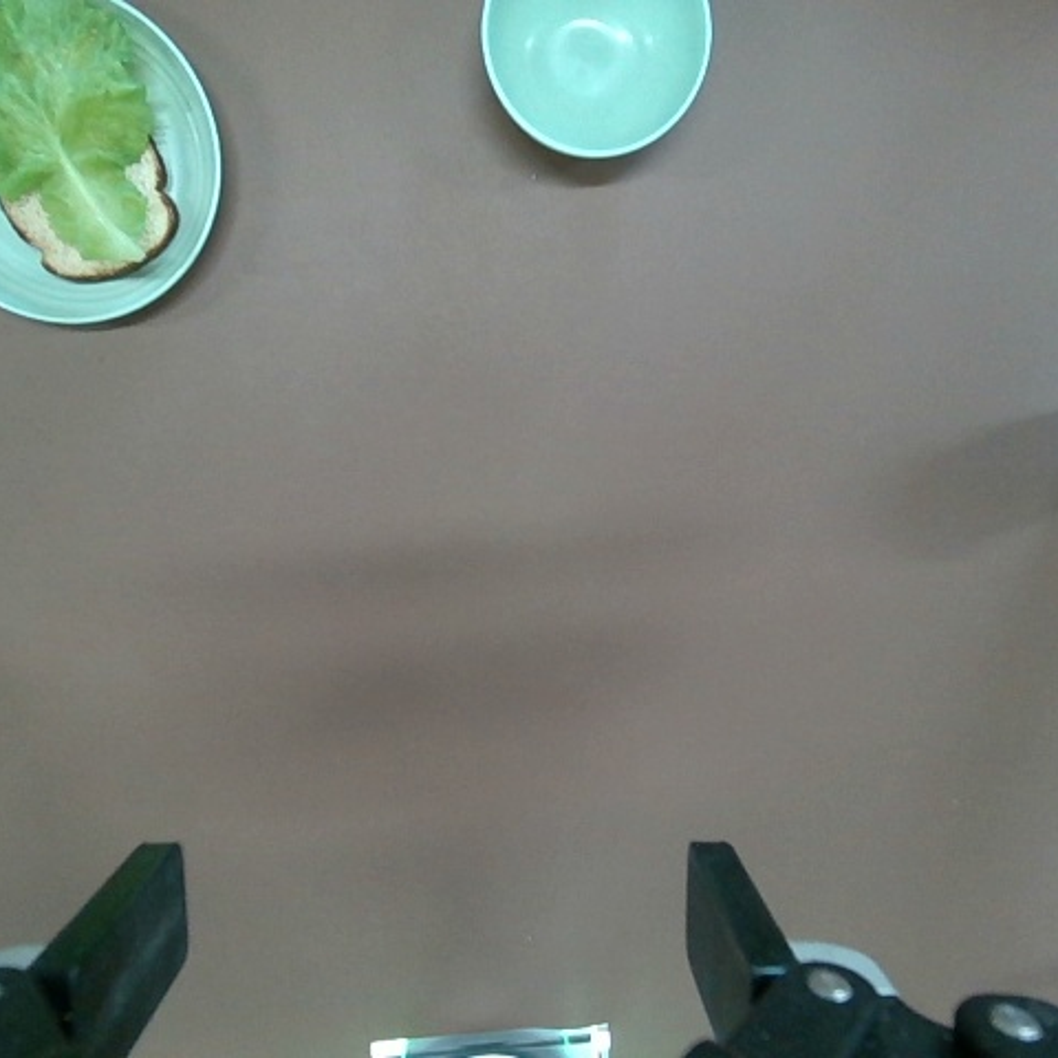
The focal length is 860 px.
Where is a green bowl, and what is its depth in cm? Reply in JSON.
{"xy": [596, 78], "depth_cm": 53.6}
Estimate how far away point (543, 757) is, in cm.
64.6
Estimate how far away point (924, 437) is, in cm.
60.7
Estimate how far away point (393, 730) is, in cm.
63.6
